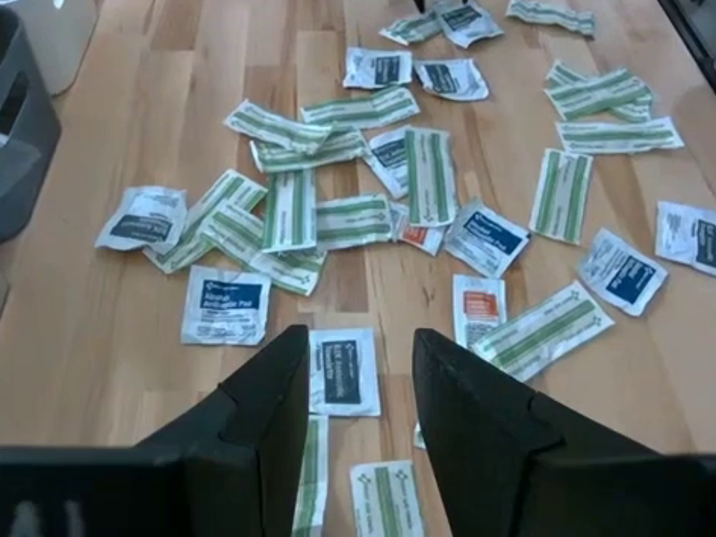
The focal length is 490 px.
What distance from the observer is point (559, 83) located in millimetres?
424

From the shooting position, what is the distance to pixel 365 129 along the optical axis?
1.241ft

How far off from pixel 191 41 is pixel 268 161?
0.526 ft

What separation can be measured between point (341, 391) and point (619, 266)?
20.4 cm

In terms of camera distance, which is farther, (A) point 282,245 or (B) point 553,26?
(B) point 553,26

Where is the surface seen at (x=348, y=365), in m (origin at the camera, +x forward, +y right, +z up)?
(0.280, -0.006, -0.055)

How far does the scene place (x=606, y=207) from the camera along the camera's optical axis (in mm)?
360

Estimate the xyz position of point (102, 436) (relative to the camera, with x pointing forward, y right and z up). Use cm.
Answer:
(24.8, -13.5, -8.9)

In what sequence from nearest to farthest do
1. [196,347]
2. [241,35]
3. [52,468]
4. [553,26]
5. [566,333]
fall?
[52,468]
[196,347]
[566,333]
[241,35]
[553,26]

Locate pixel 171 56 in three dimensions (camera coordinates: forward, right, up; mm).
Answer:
(404, -158, 179)

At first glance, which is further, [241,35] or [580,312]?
[241,35]

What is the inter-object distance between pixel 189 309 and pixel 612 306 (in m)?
0.26

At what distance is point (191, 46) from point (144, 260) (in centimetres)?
21.7

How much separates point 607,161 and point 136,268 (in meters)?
0.35

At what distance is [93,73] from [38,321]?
22.3 cm

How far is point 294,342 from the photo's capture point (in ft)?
0.31

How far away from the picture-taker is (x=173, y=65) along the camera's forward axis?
0.40 m

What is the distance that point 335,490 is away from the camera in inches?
9.69

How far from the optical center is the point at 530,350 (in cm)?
29.7

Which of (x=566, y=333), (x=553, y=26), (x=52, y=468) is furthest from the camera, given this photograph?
(x=553, y=26)

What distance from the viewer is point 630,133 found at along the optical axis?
1.312 ft

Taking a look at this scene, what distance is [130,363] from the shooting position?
269mm

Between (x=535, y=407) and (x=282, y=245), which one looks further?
(x=282, y=245)
